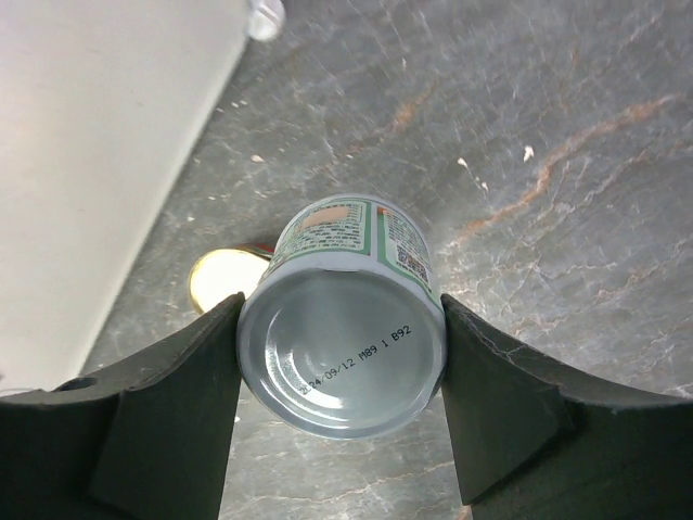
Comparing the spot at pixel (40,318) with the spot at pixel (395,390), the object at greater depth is the spot at pixel (40,318).
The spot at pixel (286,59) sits 33.0 cm from the camera.
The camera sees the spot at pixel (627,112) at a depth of 29.7 cm.
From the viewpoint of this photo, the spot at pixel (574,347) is 32.1 cm away.
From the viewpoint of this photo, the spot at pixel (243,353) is 12.7 cm away.
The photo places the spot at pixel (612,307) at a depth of 31.4 cm.
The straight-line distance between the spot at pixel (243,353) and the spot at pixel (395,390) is 4.7 cm.
